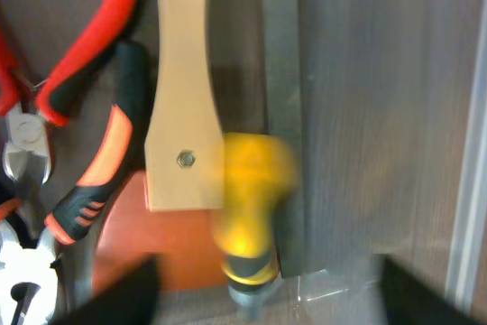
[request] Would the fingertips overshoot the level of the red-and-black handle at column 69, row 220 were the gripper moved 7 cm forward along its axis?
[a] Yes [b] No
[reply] a
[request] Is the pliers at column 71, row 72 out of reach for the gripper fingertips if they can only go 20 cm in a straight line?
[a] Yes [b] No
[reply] b
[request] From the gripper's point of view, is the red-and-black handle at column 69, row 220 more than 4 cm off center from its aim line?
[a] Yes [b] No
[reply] a
